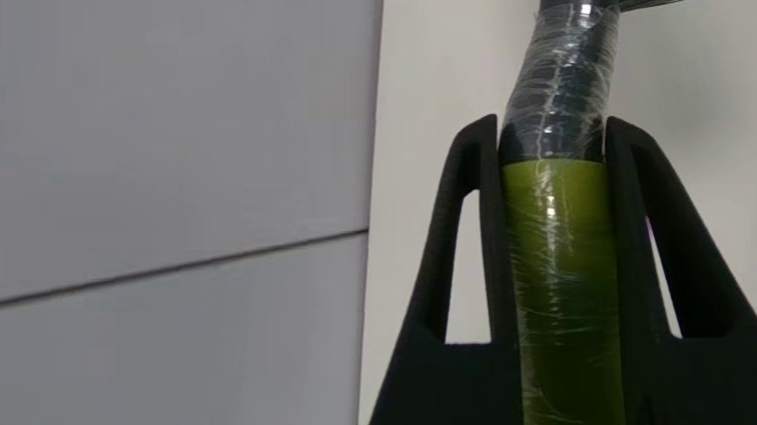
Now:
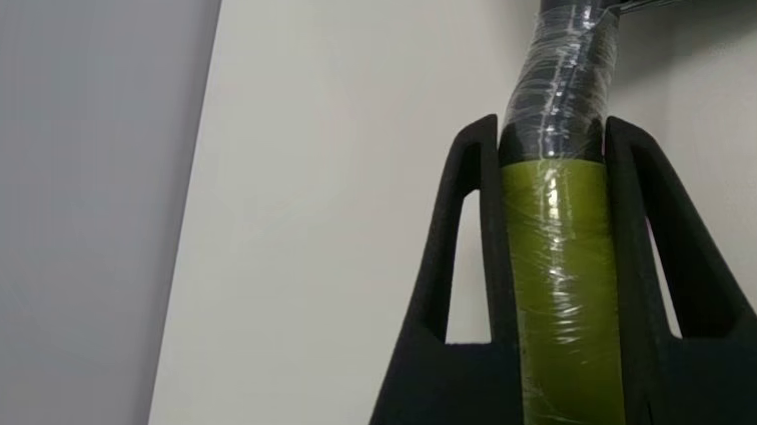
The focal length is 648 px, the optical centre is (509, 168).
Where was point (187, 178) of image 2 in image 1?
out of view
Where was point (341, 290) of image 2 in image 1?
out of view
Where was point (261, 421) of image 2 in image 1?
[448, 36]
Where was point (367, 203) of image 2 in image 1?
out of view
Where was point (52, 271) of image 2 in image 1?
out of view
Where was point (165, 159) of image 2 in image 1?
out of view
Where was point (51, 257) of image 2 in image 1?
out of view
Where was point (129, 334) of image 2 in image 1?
out of view
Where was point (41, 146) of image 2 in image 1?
out of view
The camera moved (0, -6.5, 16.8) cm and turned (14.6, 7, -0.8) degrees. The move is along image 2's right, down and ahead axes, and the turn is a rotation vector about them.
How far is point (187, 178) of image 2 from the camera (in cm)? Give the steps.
In image 1: out of view, so can't triangulate
Estimated depth ≈ 25.4 cm
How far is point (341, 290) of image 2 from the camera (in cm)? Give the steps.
In image 1: out of view, so can't triangulate
Estimated depth ≈ 20.5 cm
